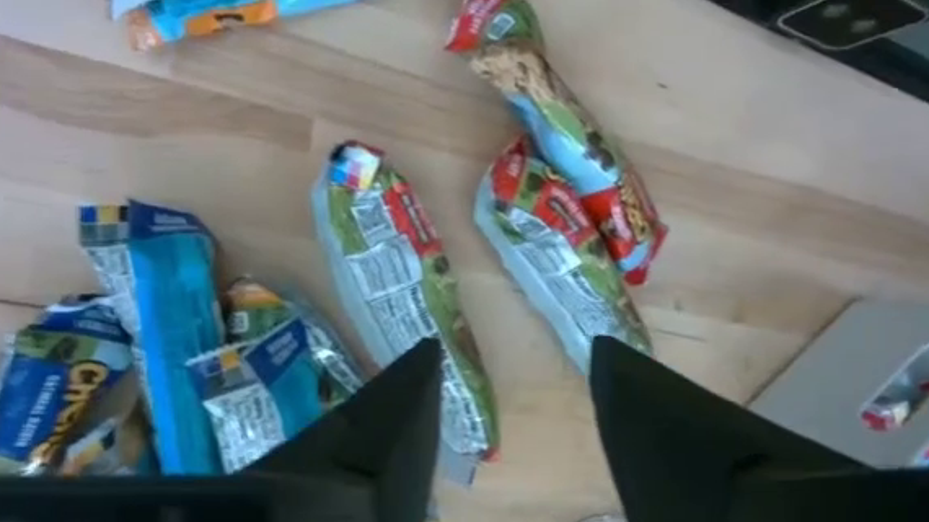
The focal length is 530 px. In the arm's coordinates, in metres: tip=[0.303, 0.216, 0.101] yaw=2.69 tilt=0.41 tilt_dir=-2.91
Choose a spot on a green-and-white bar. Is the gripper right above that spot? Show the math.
Green-and-white bar: at (403, 265)
Spot straight below the gripper: (427, 300)
Offset right in the image: about -0.009 m
Offset up in the image: about 0.014 m
Image right, in the arm's axes = (cos(yaw), sin(yaw)) = (cos(2.69), sin(2.69)) = (-0.900, 0.436)
Image up, in the arm's axes = (-sin(yaw), cos(yaw)) = (-0.436, -0.900)
Move = offset right * image right + offset up * image up = -0.009 * (-0.900, 0.436) + 0.014 * (-0.436, -0.900) = (0.002, -0.017) m
New position = tip + move = (0.303, 0.216) + (0.002, -0.017) = (0.305, 0.199) m
Length of the move = sqrt(0.002^2 + (-0.017)^2) = 0.017 m
Lined up (within 0.02 m)? 0.017 < 0.02, so yes
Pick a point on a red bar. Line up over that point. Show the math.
Red bar: at (576, 230)
Spot straight below the gripper: (427, 300)
Offset right in the image: about 0.058 m
Offset up in the image: about 0.026 m
Image right, in the arm's axes = (cos(yaw), sin(yaw)) = (cos(2.69), sin(2.69)) = (-0.900, 0.436)
Image up, in the arm's axes = (-sin(yaw), cos(yaw)) = (-0.436, -0.900)
Move = offset right * image right + offset up * image up = 0.058 * (-0.900, 0.436) + 0.026 * (-0.436, -0.900) = (-0.064, 0.002) m
New position = tip + move = (0.303, 0.216) + (-0.064, 0.002) = (0.239, 0.218) m
Length of the move = sqrt((-0.064)^2 + 0.002^2) = 0.064 m
Lined up to begin with (within 0.02 m)? 0.064 >= 0.02, so no
